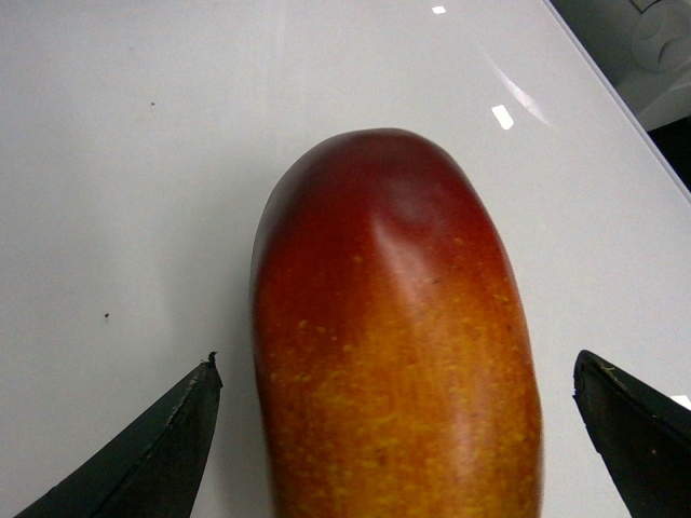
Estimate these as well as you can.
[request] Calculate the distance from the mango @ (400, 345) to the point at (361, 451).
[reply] 1.8 cm.
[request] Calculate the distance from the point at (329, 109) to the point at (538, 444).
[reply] 13.8 cm.
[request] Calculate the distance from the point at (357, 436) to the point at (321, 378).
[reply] 1.1 cm.
